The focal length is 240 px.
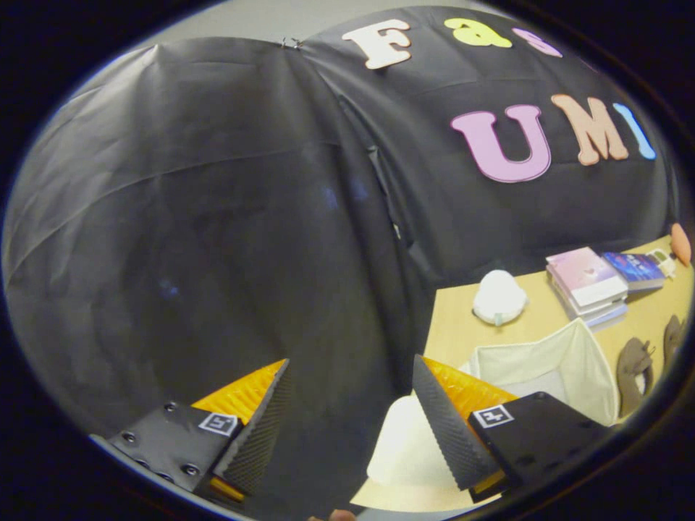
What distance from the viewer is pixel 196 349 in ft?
0.855

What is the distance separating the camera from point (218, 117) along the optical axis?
1.004 feet

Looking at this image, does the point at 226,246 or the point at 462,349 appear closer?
the point at 226,246

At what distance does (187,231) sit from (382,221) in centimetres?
55.5

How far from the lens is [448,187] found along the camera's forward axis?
75.1cm

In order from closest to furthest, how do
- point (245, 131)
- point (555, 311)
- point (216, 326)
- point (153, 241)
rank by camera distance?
point (153, 241) < point (216, 326) < point (245, 131) < point (555, 311)

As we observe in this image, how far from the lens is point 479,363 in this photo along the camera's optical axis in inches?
11.43

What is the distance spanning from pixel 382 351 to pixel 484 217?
2.069ft

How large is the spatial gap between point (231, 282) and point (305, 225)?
0.640ft

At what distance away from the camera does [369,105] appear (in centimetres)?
66.8

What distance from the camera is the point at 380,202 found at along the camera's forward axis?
72.0 cm

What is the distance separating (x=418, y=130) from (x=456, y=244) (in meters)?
0.506

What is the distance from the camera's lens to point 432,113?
62.8 centimetres

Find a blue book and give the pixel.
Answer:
[635,269]

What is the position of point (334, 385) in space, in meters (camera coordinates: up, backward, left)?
(-0.299, -0.433, 0.030)

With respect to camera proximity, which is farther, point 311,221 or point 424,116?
point 424,116

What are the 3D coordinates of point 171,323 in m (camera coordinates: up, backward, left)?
(-0.092, -0.242, 0.236)

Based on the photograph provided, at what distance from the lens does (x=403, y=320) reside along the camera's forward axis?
78.4 cm

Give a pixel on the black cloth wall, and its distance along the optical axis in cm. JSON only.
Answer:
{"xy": [211, 217], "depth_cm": 30.9}
